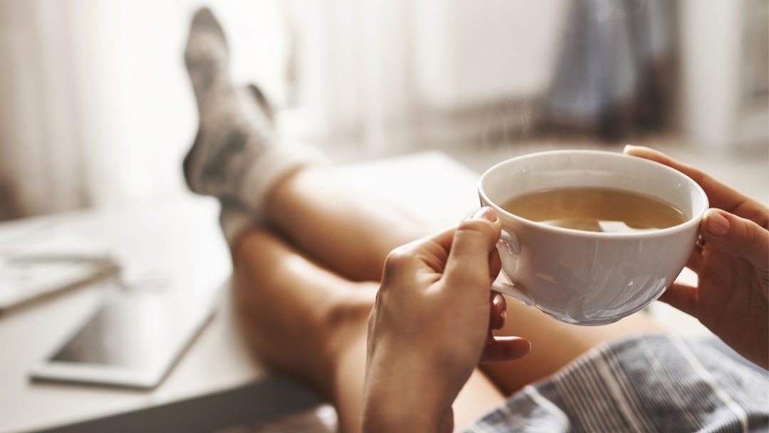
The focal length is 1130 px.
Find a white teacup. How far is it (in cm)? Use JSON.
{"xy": [590, 254], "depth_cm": 53.8}
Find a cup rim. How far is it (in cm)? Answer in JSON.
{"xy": [584, 232], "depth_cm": 53.5}
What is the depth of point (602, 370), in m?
0.700
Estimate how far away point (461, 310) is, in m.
0.541
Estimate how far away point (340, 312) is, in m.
0.800
